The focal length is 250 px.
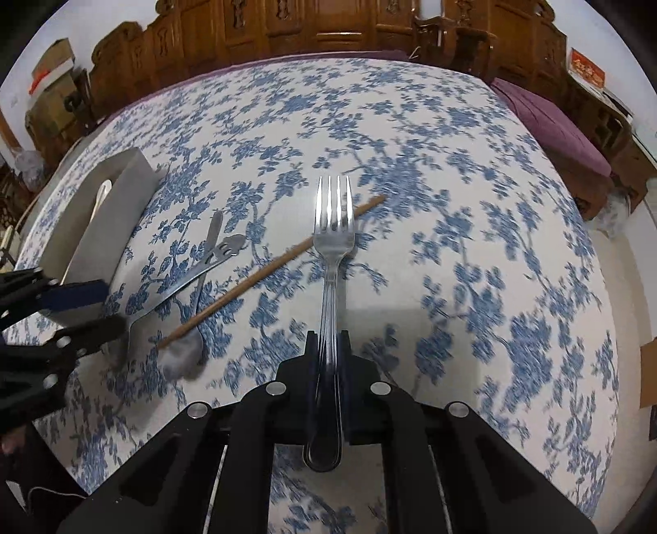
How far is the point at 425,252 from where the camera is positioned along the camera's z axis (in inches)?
6.72

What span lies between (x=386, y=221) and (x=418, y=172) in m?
0.071

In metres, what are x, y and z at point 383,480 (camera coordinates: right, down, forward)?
(0.032, 0.116, 0.107)

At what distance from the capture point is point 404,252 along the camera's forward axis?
17.2 centimetres

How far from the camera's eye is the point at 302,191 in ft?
0.674

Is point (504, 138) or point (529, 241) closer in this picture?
point (529, 241)

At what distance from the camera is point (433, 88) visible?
0.313m

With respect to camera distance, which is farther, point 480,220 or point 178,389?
point 480,220

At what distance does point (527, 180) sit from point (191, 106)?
561 millimetres

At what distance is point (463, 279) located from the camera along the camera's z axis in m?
0.159

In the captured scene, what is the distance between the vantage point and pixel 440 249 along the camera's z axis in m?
0.171

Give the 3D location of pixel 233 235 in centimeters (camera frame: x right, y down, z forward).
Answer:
(-7.3, -3.3, 18.8)

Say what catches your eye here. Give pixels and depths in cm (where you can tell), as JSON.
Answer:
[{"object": "tray", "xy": [110, 214]}, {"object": "steel fork", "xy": [334, 229], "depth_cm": 16.2}, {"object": "blue floral tablecloth", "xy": [451, 185], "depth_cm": 20.0}]

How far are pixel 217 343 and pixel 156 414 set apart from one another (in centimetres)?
7.6

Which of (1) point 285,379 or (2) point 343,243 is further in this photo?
(2) point 343,243

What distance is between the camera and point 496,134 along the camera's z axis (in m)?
0.246

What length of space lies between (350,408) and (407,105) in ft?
1.173

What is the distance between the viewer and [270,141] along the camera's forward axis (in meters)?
0.248
